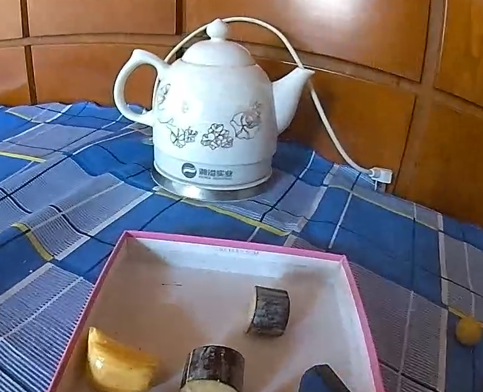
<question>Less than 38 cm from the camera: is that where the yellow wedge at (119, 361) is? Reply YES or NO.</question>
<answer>YES</answer>
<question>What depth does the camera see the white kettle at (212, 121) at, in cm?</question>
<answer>39.4 cm</answer>
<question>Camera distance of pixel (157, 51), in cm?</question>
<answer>61.4 cm</answer>
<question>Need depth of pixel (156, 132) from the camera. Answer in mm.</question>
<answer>434 mm</answer>
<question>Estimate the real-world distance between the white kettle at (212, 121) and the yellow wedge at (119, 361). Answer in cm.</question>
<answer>26.9 cm</answer>
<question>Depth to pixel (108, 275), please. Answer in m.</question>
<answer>0.261 m</answer>
